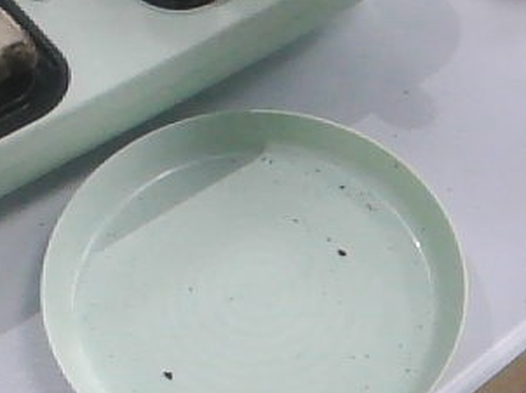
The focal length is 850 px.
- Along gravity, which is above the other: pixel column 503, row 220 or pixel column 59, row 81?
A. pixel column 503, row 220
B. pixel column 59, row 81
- B. pixel column 59, row 81
